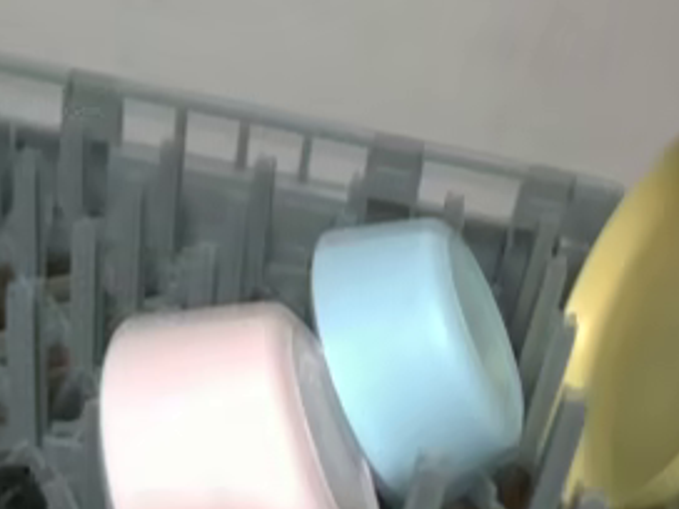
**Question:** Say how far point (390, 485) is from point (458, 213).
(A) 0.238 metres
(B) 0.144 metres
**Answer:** (A) 0.238 metres

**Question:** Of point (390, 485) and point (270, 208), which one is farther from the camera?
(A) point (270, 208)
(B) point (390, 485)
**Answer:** (A) point (270, 208)

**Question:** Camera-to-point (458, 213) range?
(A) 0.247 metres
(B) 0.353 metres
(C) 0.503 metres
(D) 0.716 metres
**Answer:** (C) 0.503 metres

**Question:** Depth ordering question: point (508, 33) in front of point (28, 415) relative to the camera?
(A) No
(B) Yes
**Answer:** (A) No

